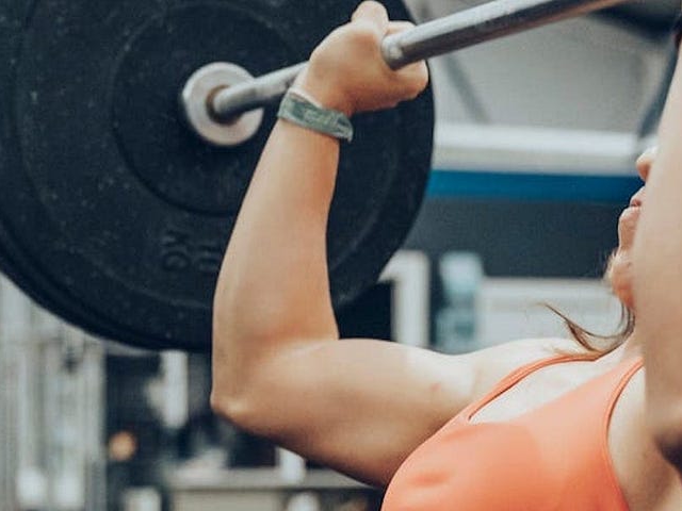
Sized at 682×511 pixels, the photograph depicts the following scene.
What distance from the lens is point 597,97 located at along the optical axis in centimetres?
820

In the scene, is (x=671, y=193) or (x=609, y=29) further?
(x=609, y=29)

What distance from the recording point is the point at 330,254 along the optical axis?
72.0 inches

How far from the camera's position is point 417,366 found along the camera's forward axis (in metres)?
1.68

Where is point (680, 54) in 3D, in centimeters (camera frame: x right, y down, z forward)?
(21, -13, 107)

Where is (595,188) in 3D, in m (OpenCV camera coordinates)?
(0.89, -0.23, 6.05)

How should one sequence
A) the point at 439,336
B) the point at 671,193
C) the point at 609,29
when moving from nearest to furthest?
1. the point at 671,193
2. the point at 439,336
3. the point at 609,29

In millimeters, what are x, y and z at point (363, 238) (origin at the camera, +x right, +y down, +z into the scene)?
(25, -18, 1867)

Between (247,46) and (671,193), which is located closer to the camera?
(671,193)

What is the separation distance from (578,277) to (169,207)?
4646mm

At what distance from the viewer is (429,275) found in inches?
242

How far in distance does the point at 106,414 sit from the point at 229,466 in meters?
0.48

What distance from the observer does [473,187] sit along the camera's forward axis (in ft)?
19.5

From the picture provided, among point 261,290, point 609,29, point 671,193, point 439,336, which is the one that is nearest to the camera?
point 671,193

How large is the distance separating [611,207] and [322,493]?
1.46m

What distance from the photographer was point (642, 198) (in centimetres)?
127

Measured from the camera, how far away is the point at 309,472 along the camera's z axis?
616 centimetres

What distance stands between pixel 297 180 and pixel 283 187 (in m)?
0.01

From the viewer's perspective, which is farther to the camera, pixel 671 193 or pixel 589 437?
pixel 589 437

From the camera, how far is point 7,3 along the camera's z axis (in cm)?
172

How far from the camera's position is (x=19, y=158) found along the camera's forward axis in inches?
68.3

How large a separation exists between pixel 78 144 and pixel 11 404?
5526mm

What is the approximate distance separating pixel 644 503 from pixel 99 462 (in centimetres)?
498
